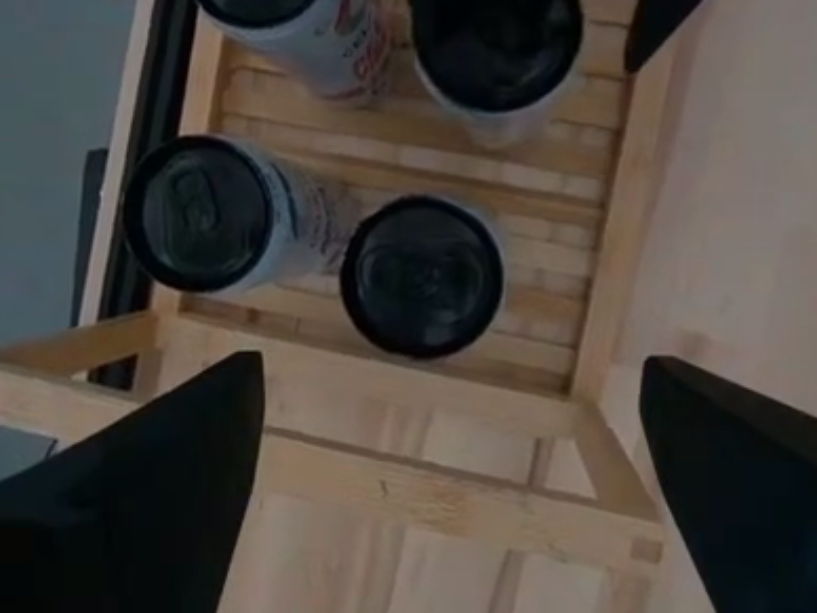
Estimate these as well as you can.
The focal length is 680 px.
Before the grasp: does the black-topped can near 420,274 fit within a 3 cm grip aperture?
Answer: no
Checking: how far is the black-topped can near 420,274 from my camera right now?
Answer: Roughly 22.8 cm.
